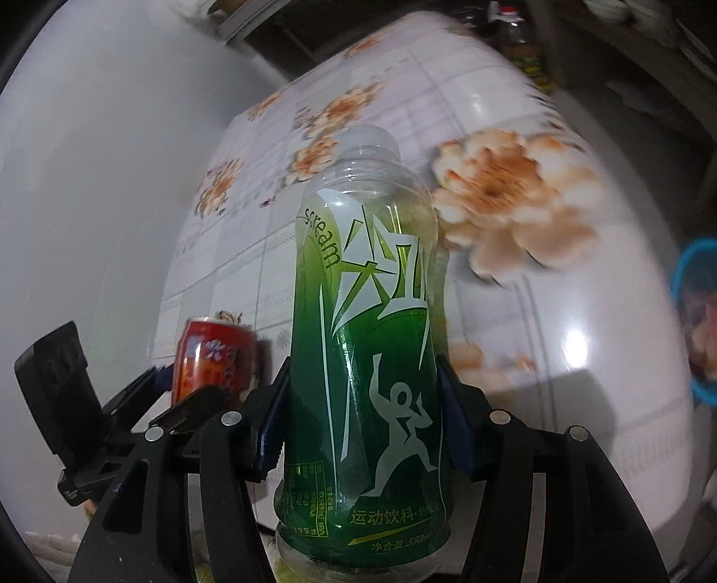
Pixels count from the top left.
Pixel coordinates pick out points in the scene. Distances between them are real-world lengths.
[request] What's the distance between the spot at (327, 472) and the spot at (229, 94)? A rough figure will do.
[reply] The distance is about 100 cm.
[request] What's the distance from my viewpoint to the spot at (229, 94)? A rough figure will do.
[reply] It's about 67 cm away.
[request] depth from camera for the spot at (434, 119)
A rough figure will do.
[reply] 19 cm, roughly.
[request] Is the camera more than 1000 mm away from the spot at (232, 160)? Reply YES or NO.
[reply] NO
